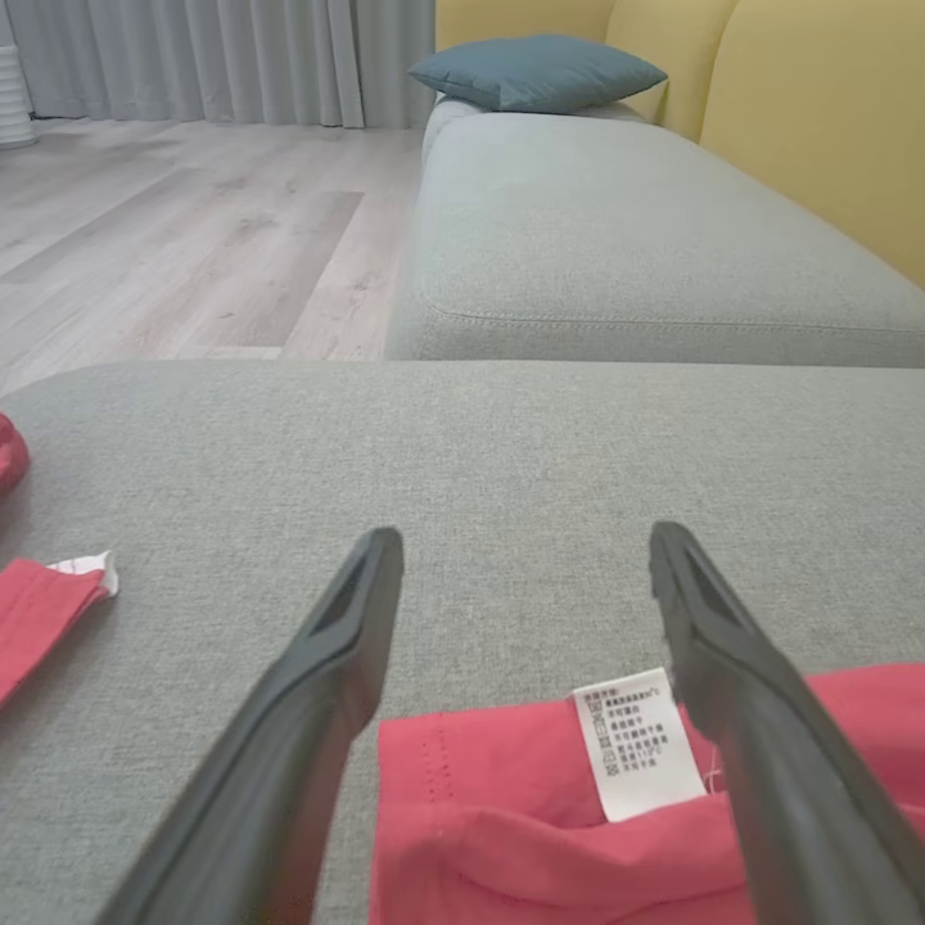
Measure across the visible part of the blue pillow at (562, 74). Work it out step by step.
Physical size ~ 65.3 cm
Edges: (410, 74), (666, 74)
Size in pixels = 666 - 410 = 256 px
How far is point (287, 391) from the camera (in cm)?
35.5
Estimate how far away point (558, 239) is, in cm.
63.2
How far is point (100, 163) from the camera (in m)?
2.338
